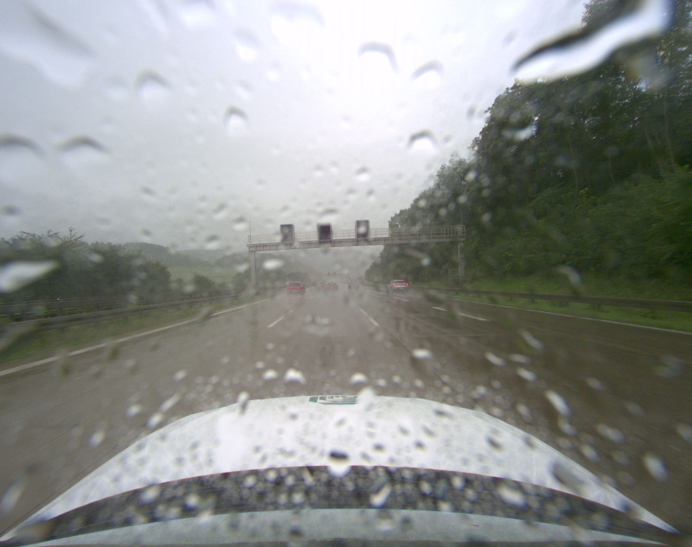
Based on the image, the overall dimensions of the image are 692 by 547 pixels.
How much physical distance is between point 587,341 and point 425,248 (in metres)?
39.7

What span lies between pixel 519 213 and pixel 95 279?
169ft

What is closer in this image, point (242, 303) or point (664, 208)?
point (664, 208)

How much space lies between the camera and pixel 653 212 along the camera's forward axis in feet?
40.3

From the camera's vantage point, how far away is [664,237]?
13.8 metres

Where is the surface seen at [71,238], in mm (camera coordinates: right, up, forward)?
(-32129, 4022, 34029)

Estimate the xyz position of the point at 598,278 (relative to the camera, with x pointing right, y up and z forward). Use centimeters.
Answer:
(1427, -32, 1822)

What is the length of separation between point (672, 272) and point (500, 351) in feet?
43.4

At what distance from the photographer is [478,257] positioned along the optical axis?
36414 mm

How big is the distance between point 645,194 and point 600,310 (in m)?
5.13

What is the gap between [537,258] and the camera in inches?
891

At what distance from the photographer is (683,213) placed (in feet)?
40.0

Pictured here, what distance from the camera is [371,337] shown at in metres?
8.22

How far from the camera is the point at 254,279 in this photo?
3384 cm

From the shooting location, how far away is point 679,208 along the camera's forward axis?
38.9 ft

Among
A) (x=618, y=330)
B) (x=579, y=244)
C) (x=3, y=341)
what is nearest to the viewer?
(x=3, y=341)

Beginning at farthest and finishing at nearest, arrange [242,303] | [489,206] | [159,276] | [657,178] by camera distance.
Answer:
[159,276] → [489,206] → [242,303] → [657,178]

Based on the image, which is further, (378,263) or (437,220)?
(437,220)

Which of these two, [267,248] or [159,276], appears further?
[159,276]

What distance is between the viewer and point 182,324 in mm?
11687

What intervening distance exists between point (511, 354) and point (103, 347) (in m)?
9.62

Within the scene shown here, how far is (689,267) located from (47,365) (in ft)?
73.1

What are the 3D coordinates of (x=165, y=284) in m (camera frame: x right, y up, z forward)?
(-34.46, -1.98, 56.14)
